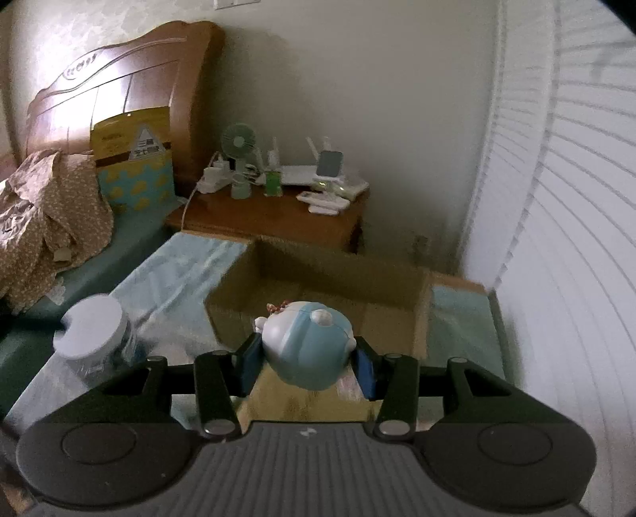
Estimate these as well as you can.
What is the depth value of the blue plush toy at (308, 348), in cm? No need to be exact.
about 11 cm

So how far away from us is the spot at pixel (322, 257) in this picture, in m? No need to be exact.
about 0.37 m

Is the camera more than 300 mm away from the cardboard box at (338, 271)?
yes

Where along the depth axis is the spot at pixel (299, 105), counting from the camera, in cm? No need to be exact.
about 82 cm

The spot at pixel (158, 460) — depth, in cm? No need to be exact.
about 4 cm

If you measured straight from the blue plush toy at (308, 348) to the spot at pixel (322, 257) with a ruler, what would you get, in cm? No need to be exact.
about 26 cm

